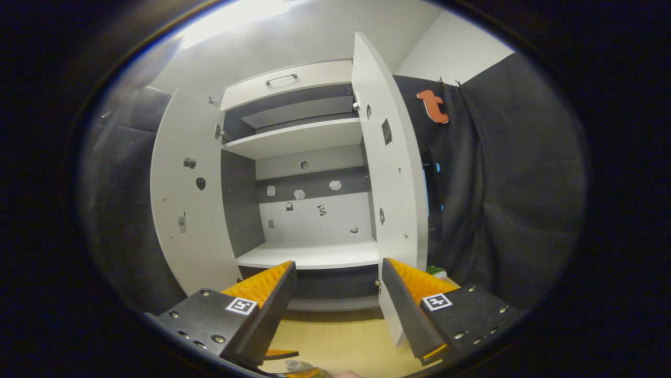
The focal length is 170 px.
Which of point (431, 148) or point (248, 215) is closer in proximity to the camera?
point (248, 215)

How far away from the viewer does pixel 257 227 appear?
26.90 inches

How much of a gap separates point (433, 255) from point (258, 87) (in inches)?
49.94

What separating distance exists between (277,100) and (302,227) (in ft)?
1.991

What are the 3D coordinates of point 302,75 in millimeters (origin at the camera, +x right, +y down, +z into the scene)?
(-114, -451, 434)

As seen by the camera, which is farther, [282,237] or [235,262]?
[282,237]

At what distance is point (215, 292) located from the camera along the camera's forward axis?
65 millimetres

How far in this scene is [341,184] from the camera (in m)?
0.727

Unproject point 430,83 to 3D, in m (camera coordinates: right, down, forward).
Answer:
(0.625, -0.827, 0.760)

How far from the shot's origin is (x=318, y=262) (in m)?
0.512

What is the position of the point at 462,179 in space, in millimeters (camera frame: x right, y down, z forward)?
(728, -89, 768)

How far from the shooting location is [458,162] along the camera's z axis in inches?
30.32

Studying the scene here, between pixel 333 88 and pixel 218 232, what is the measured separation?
0.628 m

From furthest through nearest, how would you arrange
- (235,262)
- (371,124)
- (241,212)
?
(241,212), (235,262), (371,124)

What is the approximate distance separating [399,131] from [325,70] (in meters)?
0.471

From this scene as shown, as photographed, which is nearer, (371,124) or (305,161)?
(371,124)

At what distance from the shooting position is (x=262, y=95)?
435mm

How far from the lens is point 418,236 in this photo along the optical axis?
7.00 inches

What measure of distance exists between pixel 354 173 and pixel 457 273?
107.4cm

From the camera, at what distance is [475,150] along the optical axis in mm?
741

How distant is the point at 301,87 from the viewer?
17.07 inches

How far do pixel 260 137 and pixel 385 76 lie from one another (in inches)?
16.19

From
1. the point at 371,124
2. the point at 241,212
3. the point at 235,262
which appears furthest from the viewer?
the point at 241,212
